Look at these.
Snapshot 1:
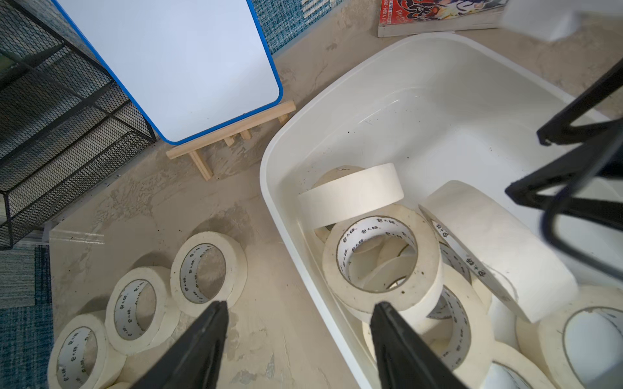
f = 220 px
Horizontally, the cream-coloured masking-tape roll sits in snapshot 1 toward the left.
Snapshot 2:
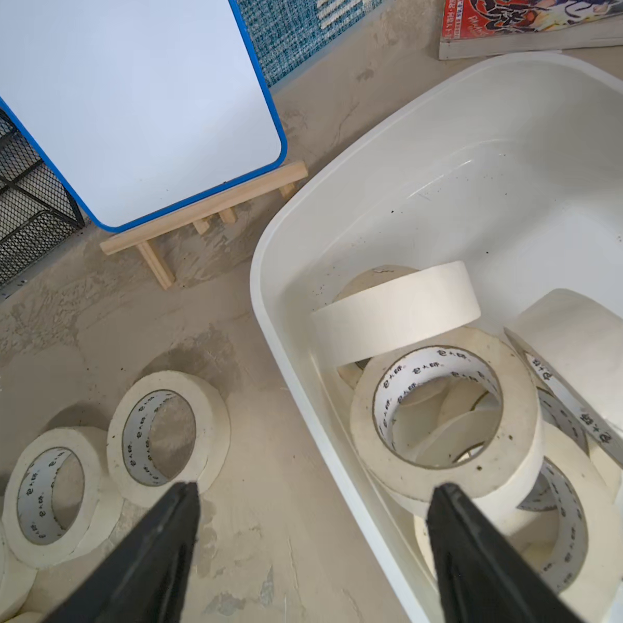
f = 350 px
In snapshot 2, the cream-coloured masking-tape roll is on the left.
